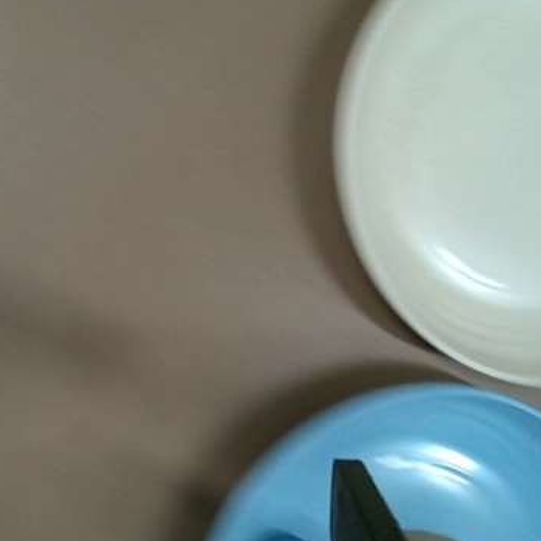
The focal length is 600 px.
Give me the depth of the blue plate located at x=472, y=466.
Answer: approximately 10.8 inches
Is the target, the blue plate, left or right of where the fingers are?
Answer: right
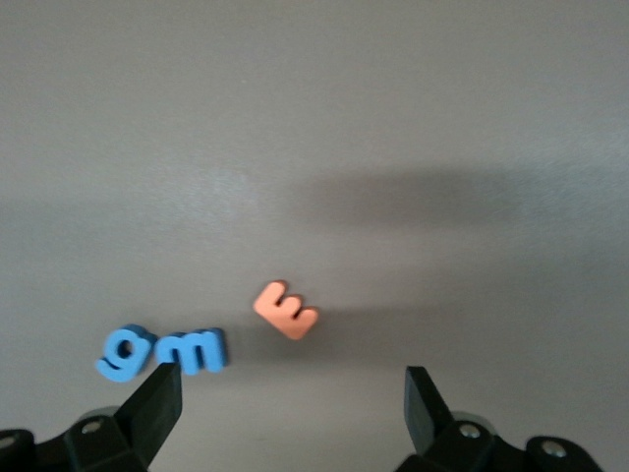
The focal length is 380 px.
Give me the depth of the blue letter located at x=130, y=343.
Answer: approximately 8.8 inches
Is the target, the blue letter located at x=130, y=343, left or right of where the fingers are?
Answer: left
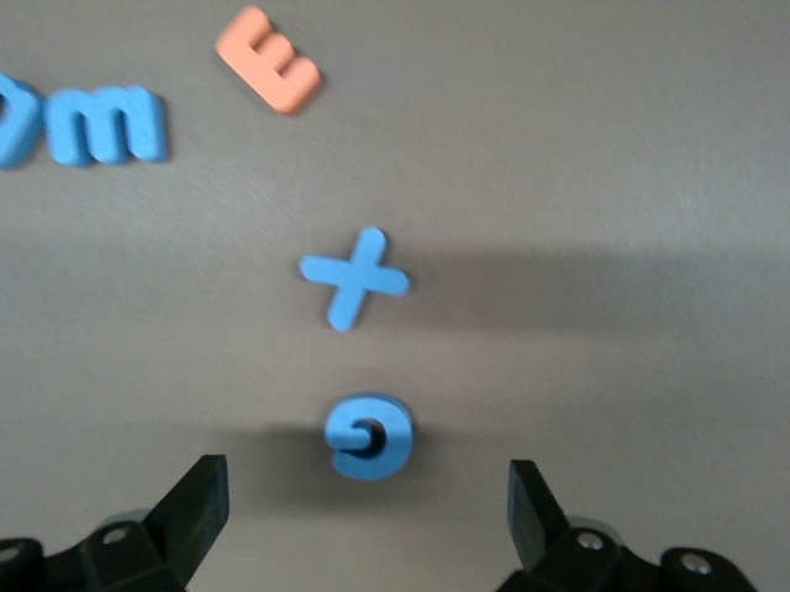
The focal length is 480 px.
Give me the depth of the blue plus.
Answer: approximately 6.6 inches
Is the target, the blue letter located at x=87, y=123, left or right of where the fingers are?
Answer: left
